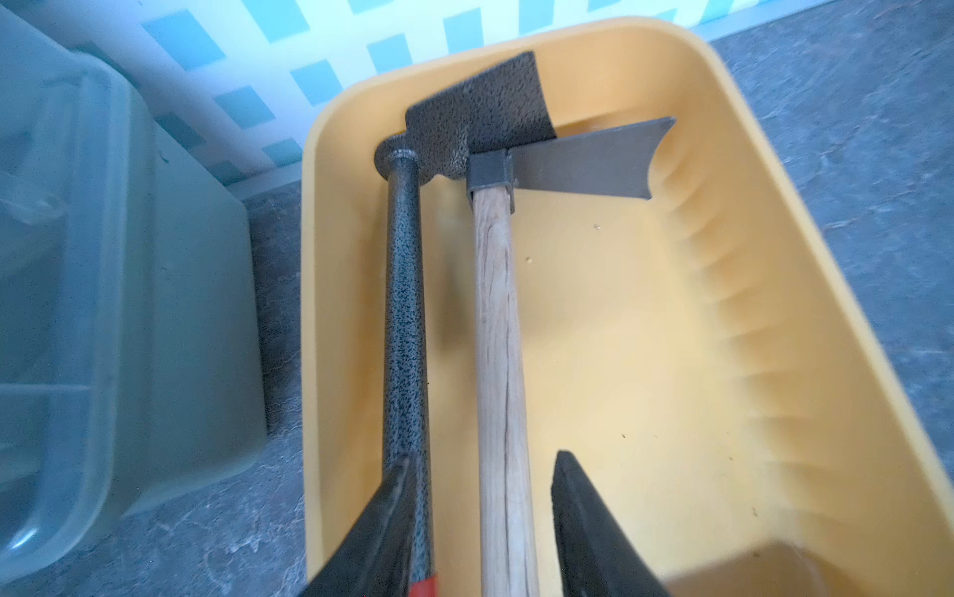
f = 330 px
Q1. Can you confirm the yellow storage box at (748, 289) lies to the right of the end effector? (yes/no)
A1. Yes.

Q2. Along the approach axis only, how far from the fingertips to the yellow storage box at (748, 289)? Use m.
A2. 0.114 m.

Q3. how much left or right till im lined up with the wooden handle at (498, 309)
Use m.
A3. Right by 0.010 m.

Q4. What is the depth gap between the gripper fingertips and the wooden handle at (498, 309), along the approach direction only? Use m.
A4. 0.095 m.

